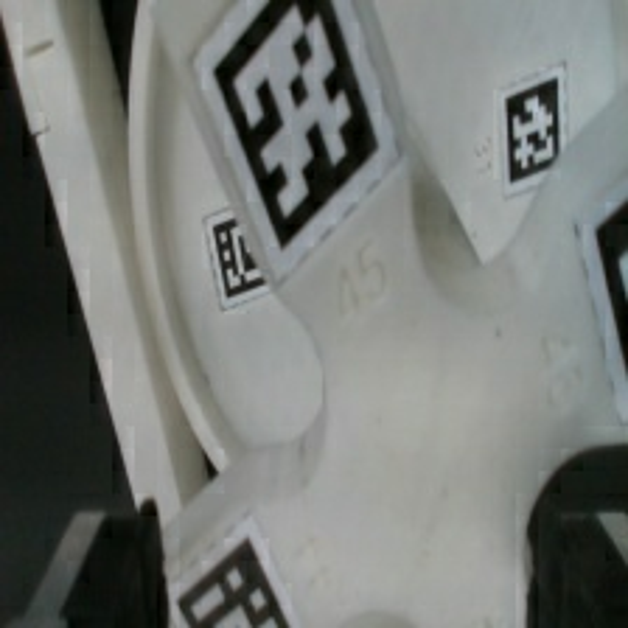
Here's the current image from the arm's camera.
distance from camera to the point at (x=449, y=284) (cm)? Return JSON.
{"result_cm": 8.0}
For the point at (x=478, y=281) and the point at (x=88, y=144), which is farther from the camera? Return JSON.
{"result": "point at (x=88, y=144)"}
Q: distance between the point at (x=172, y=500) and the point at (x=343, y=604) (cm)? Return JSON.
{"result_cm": 12.7}
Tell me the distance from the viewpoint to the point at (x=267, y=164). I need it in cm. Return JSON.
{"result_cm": 7.4}
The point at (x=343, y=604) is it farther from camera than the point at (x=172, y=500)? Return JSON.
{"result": false}
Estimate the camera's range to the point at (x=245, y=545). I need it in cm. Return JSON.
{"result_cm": 9.1}
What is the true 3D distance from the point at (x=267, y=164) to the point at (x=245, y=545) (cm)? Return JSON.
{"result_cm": 4.5}
